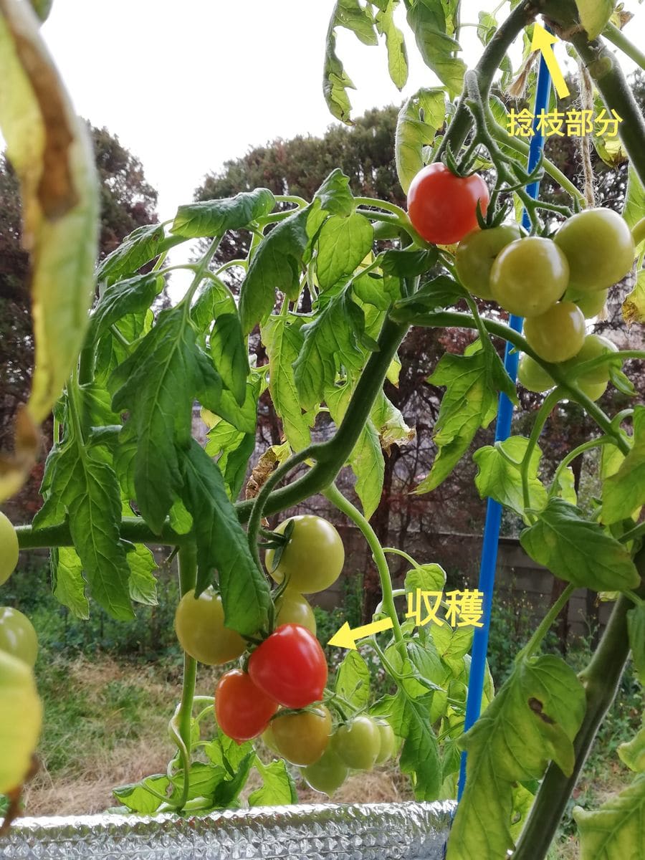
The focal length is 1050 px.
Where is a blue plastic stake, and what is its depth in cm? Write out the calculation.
Location: (499, 438)
Endpoints: (457, 794), (540, 61)
Size in pixels = sqrt((540 - 457)^2 + (794 - 61)^2) = 738 px
True size: about 43.3 cm
Distance = focal length * true size / size in pixels = 1050 * 43.3 / 738 = 61.6 cm
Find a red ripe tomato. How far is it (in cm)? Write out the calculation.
Location: (446, 203)
Endpoints: (409, 218), (486, 188)
Size in pixels = sqrt((486 - 409)^2 + (218 - 188)^2) = 83 px
True size: about 4.0 cm
Distance = focal length * true size / size in pixels = 1050 * 4.0 / 83 = 50.6 cm
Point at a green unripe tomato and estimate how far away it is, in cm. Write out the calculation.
Location: (596, 249)
Endpoints: (594, 209), (597, 289)
Size in pixels = sqrt((597 - 594)^2 + (289 - 209)^2) = 80 px
True size: about 3.6 cm
Distance = focal length * true size / size in pixels = 1050 * 3.6 / 80 = 47.2 cm
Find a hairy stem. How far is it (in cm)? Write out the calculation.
Location: (344, 433)
Endpoints: (242, 521), (408, 327)
Size in pixels = sqrt((408 - 242)^2 + (521 - 327)^2) = 255 px
True size: about 13.8 cm
Distance = focal length * true size / size in pixels = 1050 * 13.8 / 255 = 56.8 cm
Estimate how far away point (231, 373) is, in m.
0.517
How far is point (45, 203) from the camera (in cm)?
24.1
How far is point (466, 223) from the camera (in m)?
0.505
